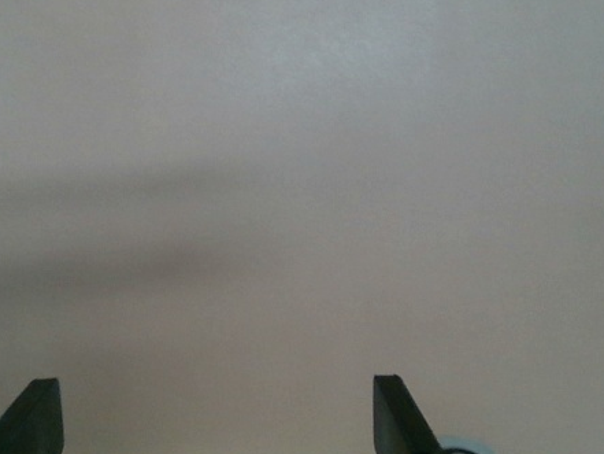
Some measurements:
camera range to pixel (62, 313)	24.8 inches
pixel (149, 336) depth from viewpoint	25.5 inches
pixel (429, 103) range from camera	24.0 inches
pixel (562, 290) camera range	26.9 inches
distance camera to pixel (130, 340)	25.5 inches
straight-line distance pixel (34, 369) to pixel (562, 290)	26.0 inches
measured depth of pixel (8, 109)	22.2 inches
